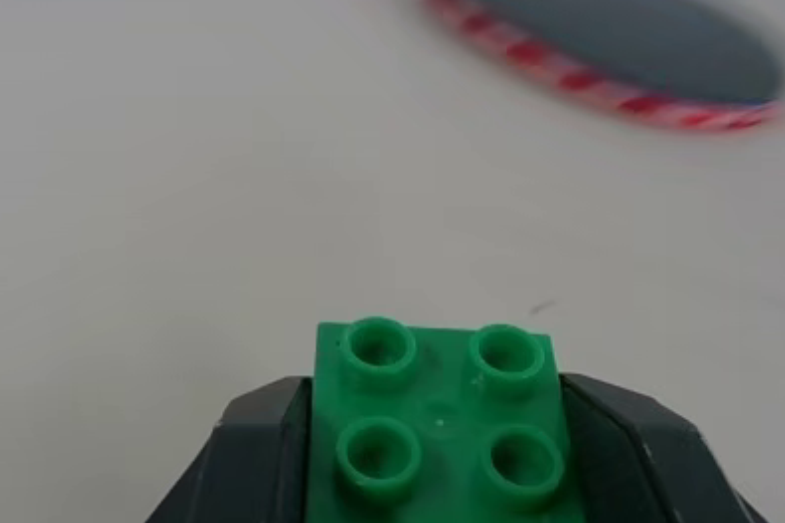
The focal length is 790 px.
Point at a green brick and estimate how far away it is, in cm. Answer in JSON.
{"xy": [446, 492], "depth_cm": 8.4}
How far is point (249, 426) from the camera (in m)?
0.08
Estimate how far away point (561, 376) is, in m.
0.10
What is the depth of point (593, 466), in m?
0.08
